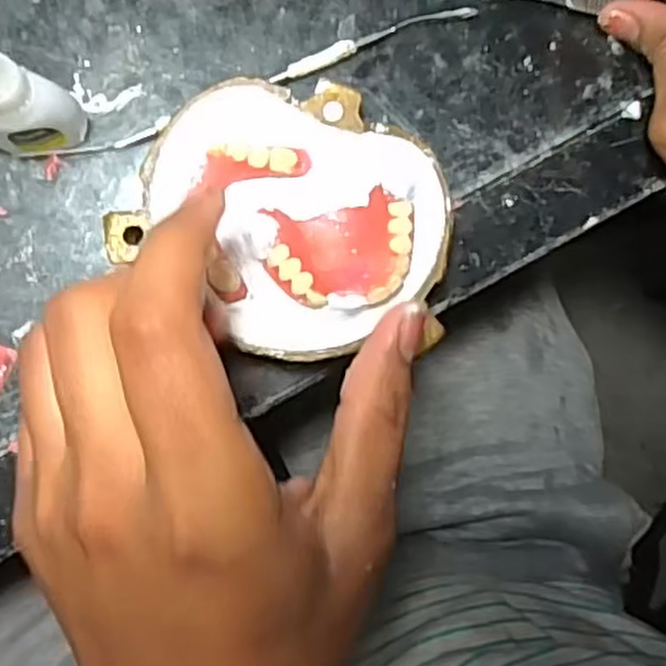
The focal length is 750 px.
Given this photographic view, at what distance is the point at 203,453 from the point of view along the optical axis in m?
0.168

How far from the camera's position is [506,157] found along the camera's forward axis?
0.979 ft

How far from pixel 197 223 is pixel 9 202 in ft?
0.420

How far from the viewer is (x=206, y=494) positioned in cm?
16.9

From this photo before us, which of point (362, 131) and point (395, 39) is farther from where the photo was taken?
point (395, 39)

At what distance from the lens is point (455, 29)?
29.3 cm

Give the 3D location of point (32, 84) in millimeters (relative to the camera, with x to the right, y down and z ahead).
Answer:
(-95, -79, 230)

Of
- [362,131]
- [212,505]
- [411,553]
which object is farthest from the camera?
[411,553]

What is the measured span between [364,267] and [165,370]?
0.114 meters

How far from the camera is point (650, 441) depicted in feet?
3.563

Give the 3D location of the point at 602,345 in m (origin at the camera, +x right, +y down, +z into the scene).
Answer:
(0.389, 0.014, 1.088)

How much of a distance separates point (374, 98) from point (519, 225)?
0.078 meters

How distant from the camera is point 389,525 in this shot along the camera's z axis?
0.212 m

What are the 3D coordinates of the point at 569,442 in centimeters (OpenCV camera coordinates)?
(15.4, 6.9, 49.5)

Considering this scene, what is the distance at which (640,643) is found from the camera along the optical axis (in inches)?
16.29

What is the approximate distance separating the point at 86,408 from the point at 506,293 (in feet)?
1.220

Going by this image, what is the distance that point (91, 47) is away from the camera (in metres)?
0.277

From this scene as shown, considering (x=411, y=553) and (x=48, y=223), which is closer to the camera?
(x=48, y=223)

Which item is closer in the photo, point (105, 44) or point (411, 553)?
point (105, 44)

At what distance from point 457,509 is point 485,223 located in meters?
0.208

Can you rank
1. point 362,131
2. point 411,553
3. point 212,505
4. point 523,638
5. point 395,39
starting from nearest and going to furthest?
point 212,505
point 362,131
point 395,39
point 523,638
point 411,553

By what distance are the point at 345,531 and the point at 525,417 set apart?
30.2 cm

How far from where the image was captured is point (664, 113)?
27.5 cm
